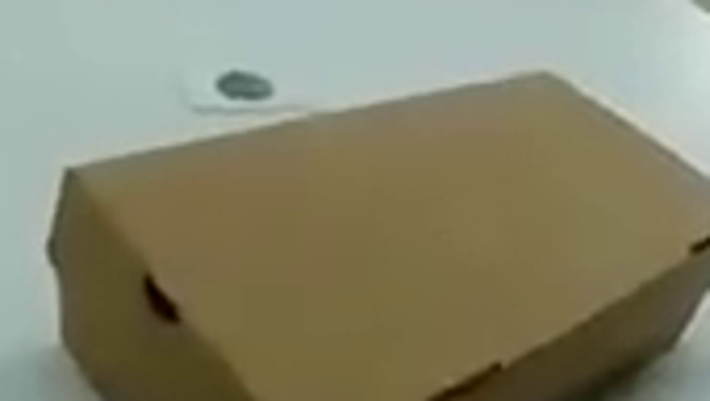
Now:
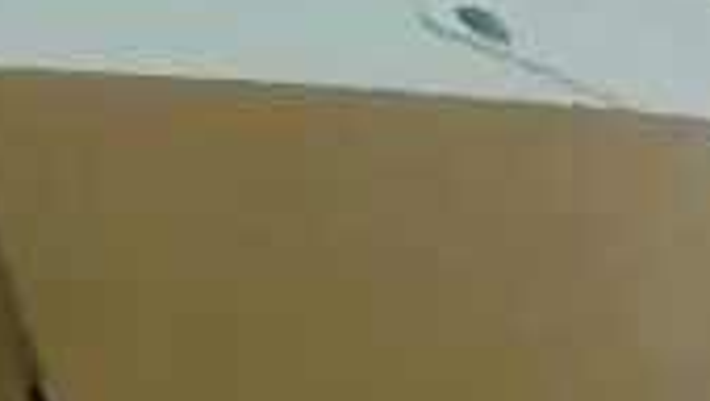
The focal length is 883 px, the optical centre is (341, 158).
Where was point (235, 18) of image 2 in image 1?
[16, 182]
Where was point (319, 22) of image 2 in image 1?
[91, 154]
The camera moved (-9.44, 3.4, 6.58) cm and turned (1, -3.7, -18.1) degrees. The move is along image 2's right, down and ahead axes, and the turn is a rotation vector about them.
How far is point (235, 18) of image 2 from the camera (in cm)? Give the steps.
In image 1: (16, 182)
Lens distortion: too large to triangulate
Estimated depth: about 40.0 cm
